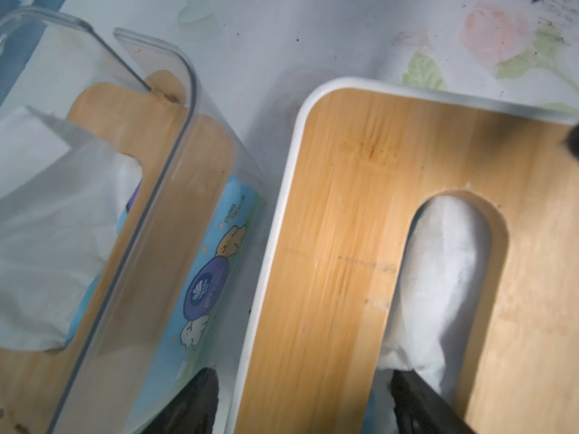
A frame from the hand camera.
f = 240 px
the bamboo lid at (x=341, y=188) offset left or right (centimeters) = right 1.3
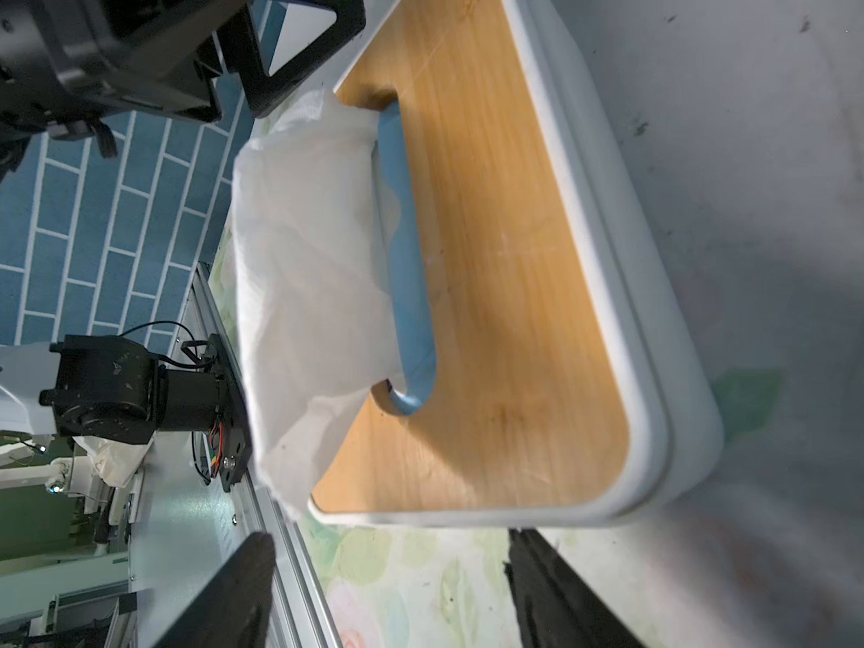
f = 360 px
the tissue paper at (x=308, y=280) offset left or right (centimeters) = left 2.2
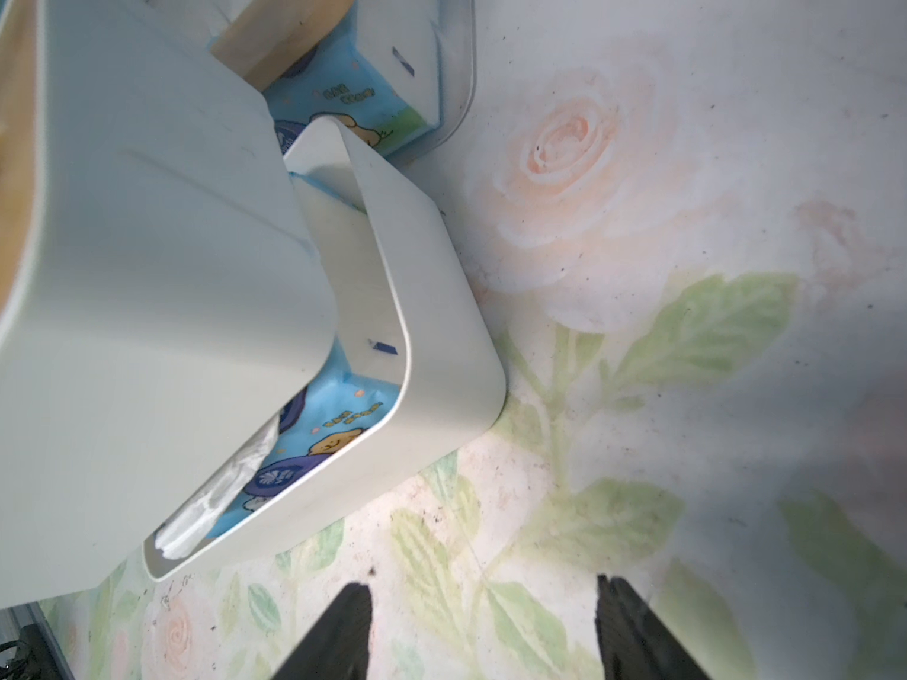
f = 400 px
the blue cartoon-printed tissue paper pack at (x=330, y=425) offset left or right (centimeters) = left 4.9
